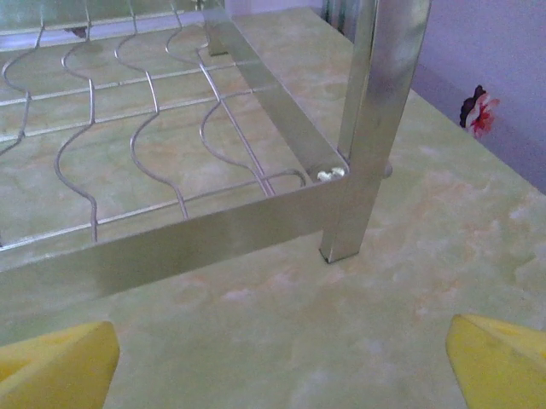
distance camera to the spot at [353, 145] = 0.12 m
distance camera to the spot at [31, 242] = 0.19 m
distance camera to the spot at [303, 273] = 0.17 m
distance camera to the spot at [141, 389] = 0.14 m
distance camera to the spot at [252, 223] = 0.12 m
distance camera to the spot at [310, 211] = 0.13 m
